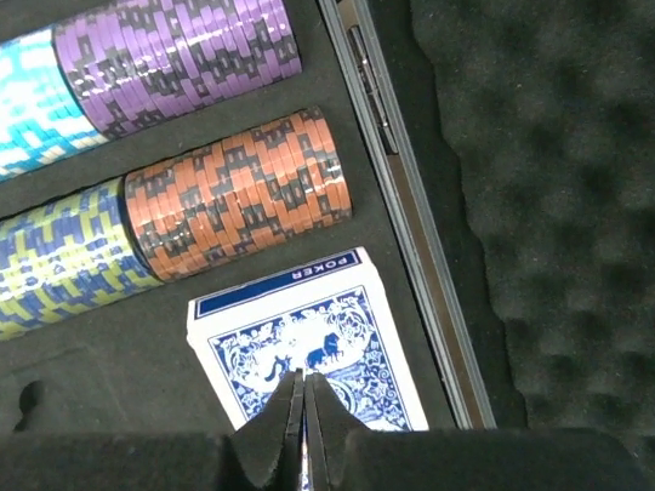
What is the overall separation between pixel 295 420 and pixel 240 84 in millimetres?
110

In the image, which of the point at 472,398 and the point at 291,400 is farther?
the point at 472,398

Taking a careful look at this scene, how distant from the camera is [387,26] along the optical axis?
0.547ft

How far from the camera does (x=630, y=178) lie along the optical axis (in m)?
0.15

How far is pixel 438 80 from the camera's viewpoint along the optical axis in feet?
0.58

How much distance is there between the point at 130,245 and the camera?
163 millimetres

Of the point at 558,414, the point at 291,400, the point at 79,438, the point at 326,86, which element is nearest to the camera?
the point at 79,438

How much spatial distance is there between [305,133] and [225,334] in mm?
70

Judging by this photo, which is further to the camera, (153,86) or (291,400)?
(153,86)

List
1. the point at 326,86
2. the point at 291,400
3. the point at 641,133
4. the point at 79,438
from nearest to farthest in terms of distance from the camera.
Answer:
1. the point at 79,438
2. the point at 291,400
3. the point at 641,133
4. the point at 326,86

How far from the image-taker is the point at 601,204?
162mm

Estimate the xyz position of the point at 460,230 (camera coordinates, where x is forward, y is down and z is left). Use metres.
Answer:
(0.187, -0.005, -0.046)

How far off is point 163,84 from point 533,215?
0.12m

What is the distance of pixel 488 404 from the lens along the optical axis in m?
0.20

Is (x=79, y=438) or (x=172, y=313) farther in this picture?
(x=172, y=313)

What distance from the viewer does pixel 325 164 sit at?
0.533ft

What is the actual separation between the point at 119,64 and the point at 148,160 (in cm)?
3.3

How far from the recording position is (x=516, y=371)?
0.20 meters

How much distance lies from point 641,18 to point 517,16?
1.26 inches

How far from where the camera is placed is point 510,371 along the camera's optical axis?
200mm

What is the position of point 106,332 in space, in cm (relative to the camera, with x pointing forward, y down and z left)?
(18.7, 3.2, 8.0)

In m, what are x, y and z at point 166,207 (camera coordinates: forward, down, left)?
(0.162, -0.012, 0.050)

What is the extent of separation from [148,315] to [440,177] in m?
0.11
